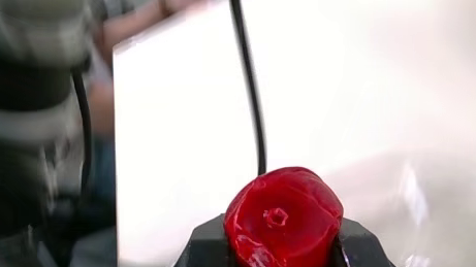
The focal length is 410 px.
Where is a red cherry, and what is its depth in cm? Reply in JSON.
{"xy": [282, 223], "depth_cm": 7.6}
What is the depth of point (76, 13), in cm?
17.9
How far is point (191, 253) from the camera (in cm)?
7.2
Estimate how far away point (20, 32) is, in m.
0.17
